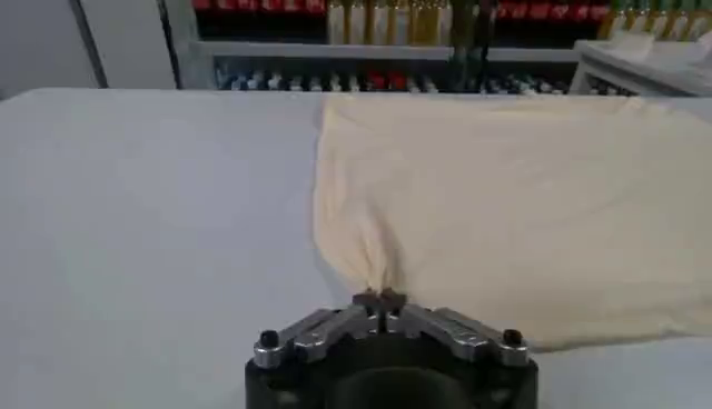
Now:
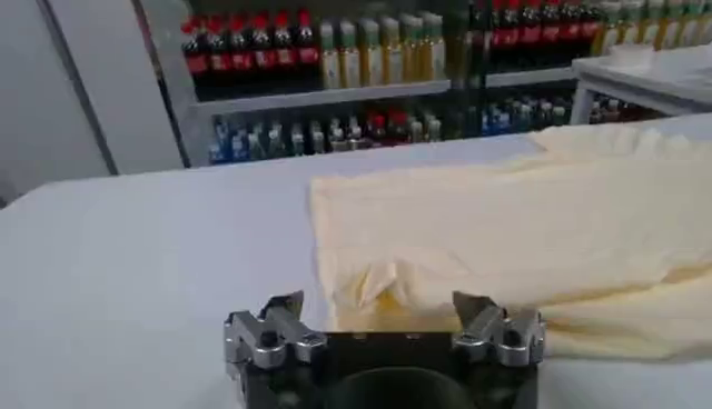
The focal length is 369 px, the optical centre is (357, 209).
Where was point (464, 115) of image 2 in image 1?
[463, 86]
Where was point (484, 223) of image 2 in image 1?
[447, 162]
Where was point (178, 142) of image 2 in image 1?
[176, 80]
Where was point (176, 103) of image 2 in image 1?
[177, 38]
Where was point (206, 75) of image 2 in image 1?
[209, 12]
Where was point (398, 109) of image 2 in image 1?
[399, 73]
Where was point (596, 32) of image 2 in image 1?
[605, 17]
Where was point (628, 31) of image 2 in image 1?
[636, 19]
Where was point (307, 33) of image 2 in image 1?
out of view
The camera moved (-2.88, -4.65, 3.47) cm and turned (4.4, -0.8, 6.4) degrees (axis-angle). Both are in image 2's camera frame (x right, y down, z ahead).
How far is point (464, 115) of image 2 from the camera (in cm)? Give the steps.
Match in image 1: (463, 86)
Lens distortion: small
Without the rotation = (463, 86) rotated by (-4.4, 0.8, -6.4) degrees = (453, 105)
Shift in x = 453 - 464 = -11 px
Pixels from centre = 453 - 357 = 96 px
Depth = (focal length × move right - pixels from centre × move ahead) / shift = (369 × (-2.88) - 96 × 3.47) / (-11) = (-1062.72 - 333.12) / (-11) = -1395.84 / (-11) = 126.9 cm
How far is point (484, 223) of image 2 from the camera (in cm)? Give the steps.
Match in image 1: (447, 162)
Lens distortion: small
Without the rotation = (447, 162) rotated by (-4.4, 0.8, -6.4) degrees = (448, 180)
Shift in y = 180 - 223 = -43 px
Pixels from centre = 180 - 209 = -29 px
Depth = (focal length × move down - pixels from centre × move ahead) / shift = (369 × (-4.65) - (-29) × 3.47) / (-43) = (-1715.85 - (-100.63)) / (-43) = -1615.22 / (-43) = 37.6 cm
